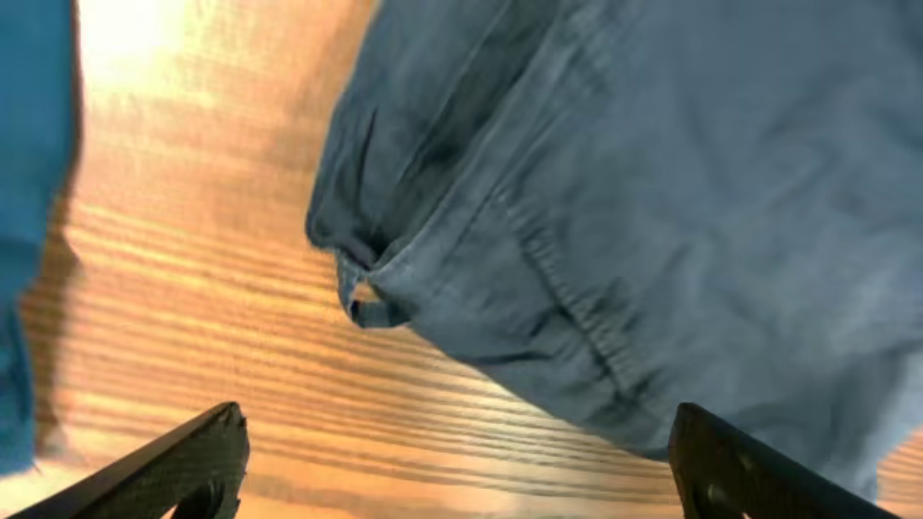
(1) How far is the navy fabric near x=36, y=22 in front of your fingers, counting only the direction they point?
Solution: about 8.6 cm
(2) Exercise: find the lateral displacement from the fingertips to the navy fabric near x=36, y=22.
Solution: left by 12.8 cm
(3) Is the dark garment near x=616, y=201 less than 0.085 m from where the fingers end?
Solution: no
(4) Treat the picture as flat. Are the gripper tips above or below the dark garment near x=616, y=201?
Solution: below
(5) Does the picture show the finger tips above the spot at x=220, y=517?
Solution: yes
